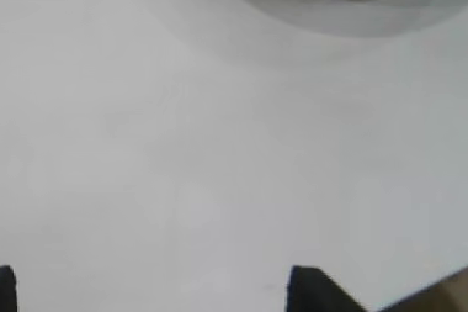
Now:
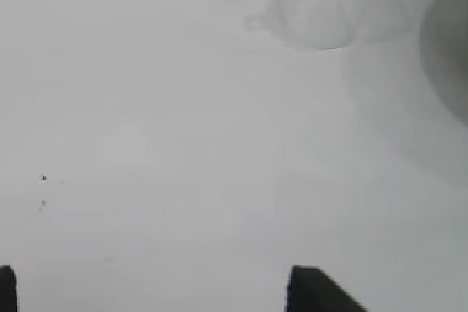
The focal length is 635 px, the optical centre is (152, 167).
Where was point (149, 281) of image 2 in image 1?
[0, 249]
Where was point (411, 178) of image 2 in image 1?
[223, 73]
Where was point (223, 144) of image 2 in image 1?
[37, 88]
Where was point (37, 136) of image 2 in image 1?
out of view
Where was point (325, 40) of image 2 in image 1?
out of view
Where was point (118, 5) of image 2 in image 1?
out of view
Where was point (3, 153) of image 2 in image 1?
out of view
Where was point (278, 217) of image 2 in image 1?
[111, 146]
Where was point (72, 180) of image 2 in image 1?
out of view
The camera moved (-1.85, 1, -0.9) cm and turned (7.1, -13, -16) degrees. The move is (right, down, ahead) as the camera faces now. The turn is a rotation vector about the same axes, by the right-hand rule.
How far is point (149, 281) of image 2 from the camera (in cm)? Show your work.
Same point in image 1: (0, 249)
Lens distortion: small
Corrected for the turn = (0, 249) rotated by (-7.1, 13, 16) degrees = (116, 301)
Disparity in x = 116 − 149 = -33 px
Pixels from centre = 116 − 152 = -36 px
Depth = (focal length × move right − pixels from centre × move ahead) / disparity = (635 × (-1.85) − (-36) × (-0.9)) / (-33) = (-1174.75 − 32.4) / (-33) = -1207.15 / (-33) = 36.6 cm
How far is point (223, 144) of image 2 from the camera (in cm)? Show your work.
Same point in image 1: (37, 88)
Lens distortion: small
Corrected for the turn = (37, 88) rotated by (-7.1, 13, 16) degrees = (196, 159)
Disparity in x = 196 − 223 = -27 px
Pixels from centre = 196 − 152 = 44 px
Depth = (focal length × move right − pixels from centre × move ahead) / disparity = (635 × (-1.85) − 44 × (-0.9)) / (-27) = (-1174.75 − (-39.6)) / (-27) = -1135.15 / (-27) = 42.0 cm
